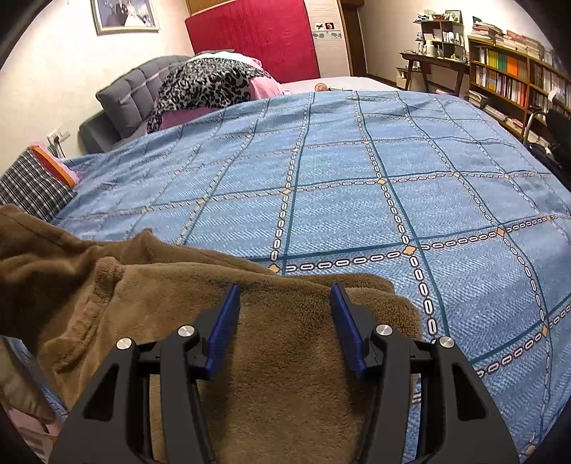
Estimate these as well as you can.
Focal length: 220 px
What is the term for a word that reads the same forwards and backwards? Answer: Such a word is called a palindrome.
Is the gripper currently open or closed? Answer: It is open.
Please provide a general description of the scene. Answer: The scene shows a room with a large bed covered by a blue bedspread with stitched lines, on which a brown fabric lies bunched up in front of a black gripper. A piece of black-and-white spotted fabric and a red panel are visible towards the far end of the bed. Shelves filled with books stand on the right, and a framed picture hangs on the wall on the left.
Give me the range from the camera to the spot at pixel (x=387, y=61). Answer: About 306.1cm.
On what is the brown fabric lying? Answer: The brown fabric is lying on the blue bedspread.
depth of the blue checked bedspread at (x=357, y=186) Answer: About 26.7cm.
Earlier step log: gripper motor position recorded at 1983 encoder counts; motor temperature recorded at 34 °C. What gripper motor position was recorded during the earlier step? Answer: 1983 encoder counts
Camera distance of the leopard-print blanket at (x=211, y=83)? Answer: About 83.1cm.
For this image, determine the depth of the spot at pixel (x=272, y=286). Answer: About 14.0cm.
